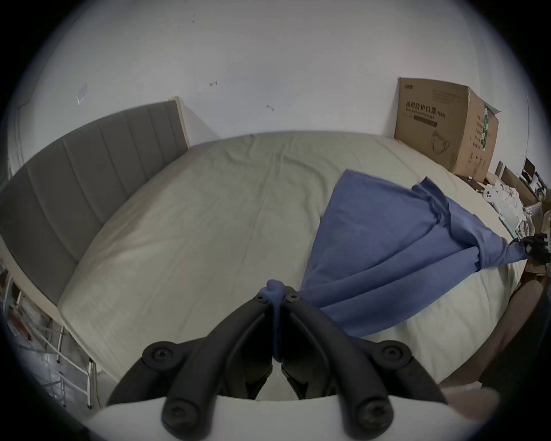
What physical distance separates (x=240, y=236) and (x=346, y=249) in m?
0.169

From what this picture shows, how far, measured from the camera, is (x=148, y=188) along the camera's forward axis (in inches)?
19.81

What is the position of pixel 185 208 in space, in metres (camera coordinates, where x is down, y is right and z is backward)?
(-0.029, -0.212, -0.348)

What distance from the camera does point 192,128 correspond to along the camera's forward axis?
908 millimetres

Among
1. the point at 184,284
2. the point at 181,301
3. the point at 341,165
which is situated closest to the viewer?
the point at 181,301

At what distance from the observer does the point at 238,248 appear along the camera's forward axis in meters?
0.246

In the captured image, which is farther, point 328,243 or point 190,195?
point 190,195

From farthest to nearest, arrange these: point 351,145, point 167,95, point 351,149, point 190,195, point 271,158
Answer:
point 167,95
point 351,145
point 351,149
point 271,158
point 190,195

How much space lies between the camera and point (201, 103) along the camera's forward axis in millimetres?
806

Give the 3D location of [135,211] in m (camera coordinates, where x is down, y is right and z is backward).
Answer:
(-0.030, -0.430, -0.378)

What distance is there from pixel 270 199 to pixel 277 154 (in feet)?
1.008

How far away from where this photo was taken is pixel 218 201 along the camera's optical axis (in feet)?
1.161

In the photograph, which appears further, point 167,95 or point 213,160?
point 167,95

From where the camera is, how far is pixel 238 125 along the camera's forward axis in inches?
36.61

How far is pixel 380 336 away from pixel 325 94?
1160mm

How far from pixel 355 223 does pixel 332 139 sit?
65.6 centimetres

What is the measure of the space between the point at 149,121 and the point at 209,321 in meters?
0.884

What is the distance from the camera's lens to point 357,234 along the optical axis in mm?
239

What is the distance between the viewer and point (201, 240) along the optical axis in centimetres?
26.6

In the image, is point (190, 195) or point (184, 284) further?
point (190, 195)

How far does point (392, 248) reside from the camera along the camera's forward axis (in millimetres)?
211

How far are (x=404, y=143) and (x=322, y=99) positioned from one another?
0.635 m

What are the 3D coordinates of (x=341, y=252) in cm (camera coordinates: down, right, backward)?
(4.4, 9.3, -21.7)
